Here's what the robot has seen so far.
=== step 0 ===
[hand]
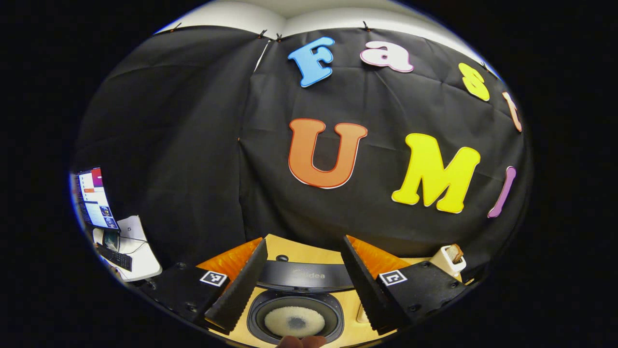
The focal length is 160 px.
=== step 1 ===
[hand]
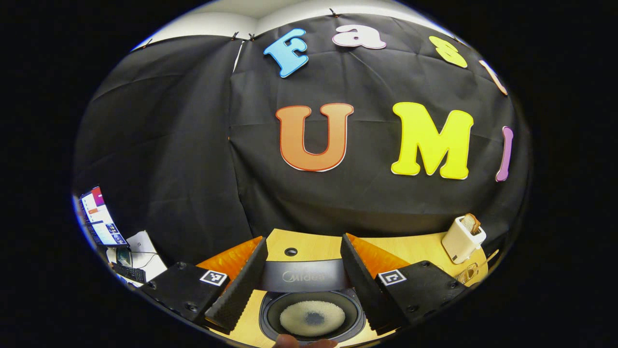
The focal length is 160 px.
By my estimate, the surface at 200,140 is 57.5 cm from the camera.
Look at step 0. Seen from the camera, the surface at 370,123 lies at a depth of 49.0 cm.
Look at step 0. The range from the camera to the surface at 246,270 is 8.0 cm.
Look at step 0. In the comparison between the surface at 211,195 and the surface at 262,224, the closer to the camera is the surface at 211,195.
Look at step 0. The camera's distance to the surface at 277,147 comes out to 66.4 cm.
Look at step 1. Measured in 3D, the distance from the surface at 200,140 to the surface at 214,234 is 57.5 cm.
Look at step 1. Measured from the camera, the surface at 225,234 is 74.3 cm away.
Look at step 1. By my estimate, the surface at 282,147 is 62.8 cm from the camera.
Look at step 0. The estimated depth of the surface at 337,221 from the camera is 59.3 cm.
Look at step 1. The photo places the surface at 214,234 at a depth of 69.3 cm.
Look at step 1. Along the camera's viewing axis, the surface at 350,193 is 55.9 cm out.
